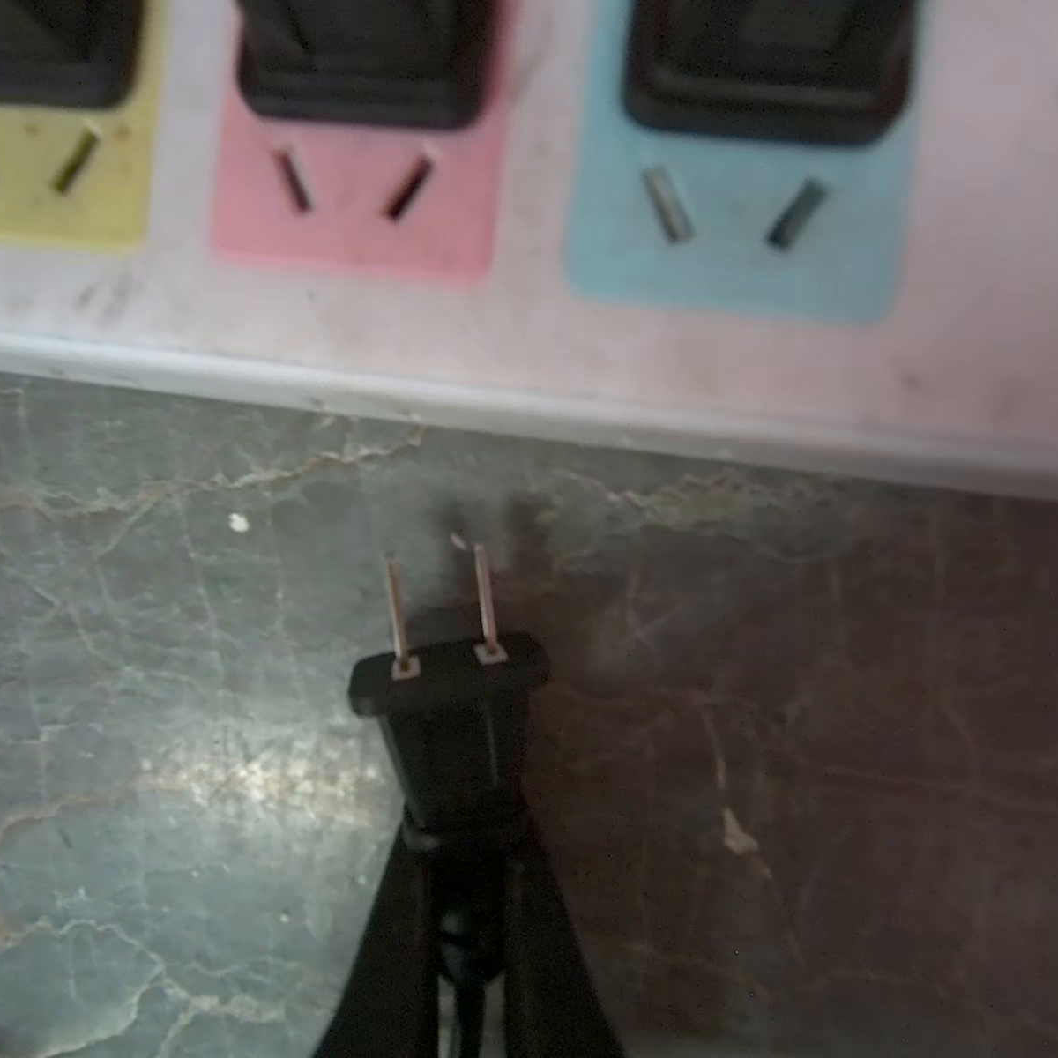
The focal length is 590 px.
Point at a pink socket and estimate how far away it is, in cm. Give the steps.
Pixel: (353, 200)
Edges: (222, 121), (504, 144)
Apparent size = sqrt((504 - 222)**2 + (144 - 121)**2) = 283 px
True size ~ 3.4 cm
Depth = focal length * true size / apparent size = 590 * 3.4 / 283 = 7.1 cm
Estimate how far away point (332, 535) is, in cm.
10.1
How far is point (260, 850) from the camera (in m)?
0.104
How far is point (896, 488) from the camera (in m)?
0.090
